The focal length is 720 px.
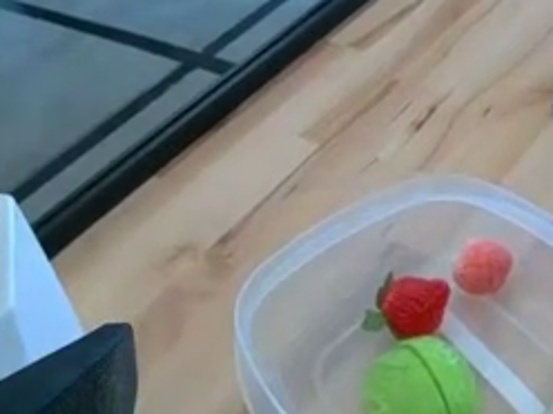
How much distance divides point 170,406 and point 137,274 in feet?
0.357

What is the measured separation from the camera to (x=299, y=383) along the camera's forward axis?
37.5cm

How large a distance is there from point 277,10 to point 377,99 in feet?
7.611

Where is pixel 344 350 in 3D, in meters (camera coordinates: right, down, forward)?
(0.037, 0.077, 0.385)

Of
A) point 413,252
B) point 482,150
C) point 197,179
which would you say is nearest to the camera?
point 413,252

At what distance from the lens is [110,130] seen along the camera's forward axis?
2385 mm

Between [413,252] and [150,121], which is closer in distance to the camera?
[413,252]

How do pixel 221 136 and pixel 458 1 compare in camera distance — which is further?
pixel 458 1

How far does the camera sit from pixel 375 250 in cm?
40.9

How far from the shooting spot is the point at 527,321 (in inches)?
14.59

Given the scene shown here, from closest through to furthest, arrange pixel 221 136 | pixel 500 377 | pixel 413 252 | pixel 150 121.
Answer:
pixel 500 377 < pixel 413 252 < pixel 221 136 < pixel 150 121

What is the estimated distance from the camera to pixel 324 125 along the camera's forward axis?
0.547 meters

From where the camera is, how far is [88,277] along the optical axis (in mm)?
479

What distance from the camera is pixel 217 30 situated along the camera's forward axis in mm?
2751

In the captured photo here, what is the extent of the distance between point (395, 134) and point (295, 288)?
0.581 feet

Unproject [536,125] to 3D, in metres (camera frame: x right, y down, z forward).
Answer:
(0.178, -0.056, 0.491)

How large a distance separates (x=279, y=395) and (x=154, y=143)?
249mm

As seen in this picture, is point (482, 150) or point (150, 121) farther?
point (150, 121)

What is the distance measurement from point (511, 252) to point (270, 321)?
135 millimetres

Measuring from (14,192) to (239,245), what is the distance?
75.66 inches

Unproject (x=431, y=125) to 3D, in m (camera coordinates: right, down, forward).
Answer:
(0.111, -0.058, 0.517)

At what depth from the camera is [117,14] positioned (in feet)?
9.987

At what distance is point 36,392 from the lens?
8.0 centimetres
